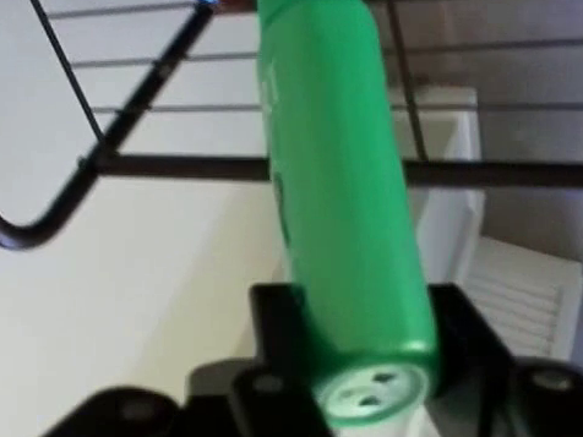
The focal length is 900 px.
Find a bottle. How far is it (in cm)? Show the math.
Location: (342, 156)
Opposite edges: (277, 198), (404, 174)
Apparent span = sqrt((404 - 277)^2 + (198 - 174)^2) = 129 px
True span ≈ 2.3 cm
Depth = focal length * true span / apparent span = 900 * 2.3 / 129 = 16.0 cm
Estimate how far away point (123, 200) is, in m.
1.116
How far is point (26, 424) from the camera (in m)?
1.015
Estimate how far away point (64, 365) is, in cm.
106.5
